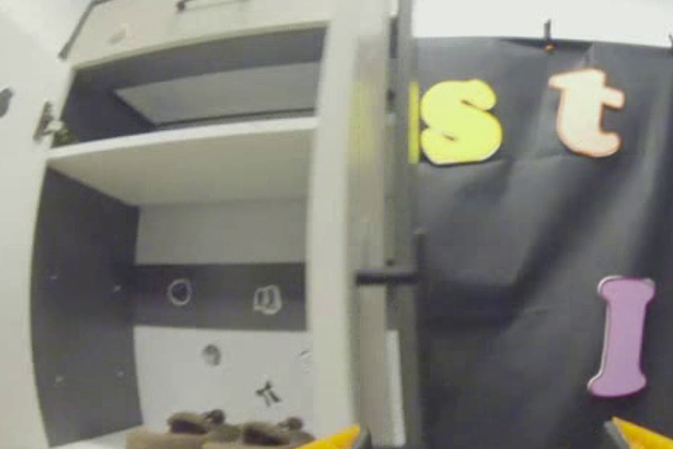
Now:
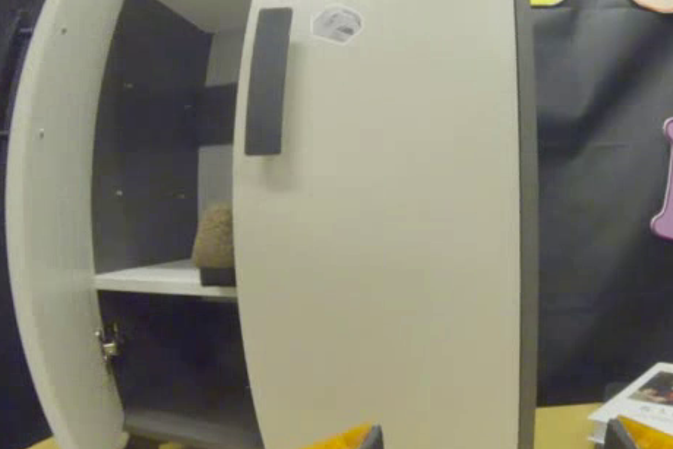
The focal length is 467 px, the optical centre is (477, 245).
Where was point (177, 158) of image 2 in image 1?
[111, 340]
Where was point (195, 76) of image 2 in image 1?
[123, 256]
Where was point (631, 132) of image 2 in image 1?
[567, 292]
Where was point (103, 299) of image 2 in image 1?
out of view
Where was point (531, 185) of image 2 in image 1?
[415, 438]
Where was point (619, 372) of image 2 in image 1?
out of view
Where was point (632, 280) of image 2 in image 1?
[573, 439]
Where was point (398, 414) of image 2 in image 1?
out of view
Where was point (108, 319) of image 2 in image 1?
out of view
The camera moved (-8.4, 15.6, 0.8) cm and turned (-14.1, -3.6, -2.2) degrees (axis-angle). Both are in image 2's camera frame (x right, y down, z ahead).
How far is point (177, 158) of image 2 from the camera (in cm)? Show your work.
Same point in image 1: (111, 340)
Lens distortion: too large to triangulate
Depth by eye ≈ 60.5 cm
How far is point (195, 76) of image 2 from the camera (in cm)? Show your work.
Same point in image 1: (123, 256)
Lens distortion: too large to triangulate
Depth by eye ≈ 62.2 cm
